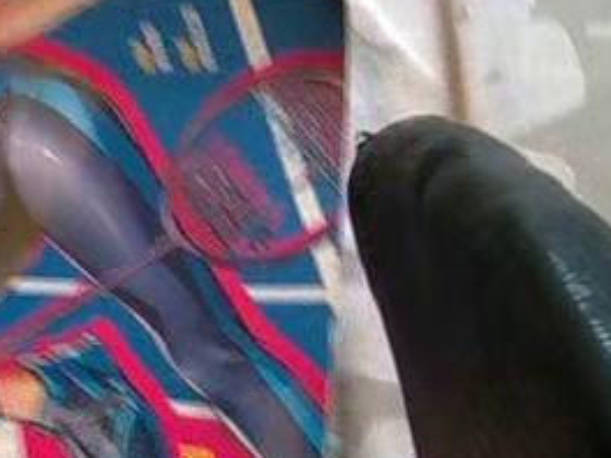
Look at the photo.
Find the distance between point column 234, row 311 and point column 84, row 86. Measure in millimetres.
67 millimetres

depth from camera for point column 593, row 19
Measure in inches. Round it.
9 inches

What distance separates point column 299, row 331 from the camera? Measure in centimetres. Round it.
19 centimetres

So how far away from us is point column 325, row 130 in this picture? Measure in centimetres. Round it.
21 centimetres

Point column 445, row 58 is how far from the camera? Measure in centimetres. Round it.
23 centimetres

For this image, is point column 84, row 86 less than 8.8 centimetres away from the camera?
no

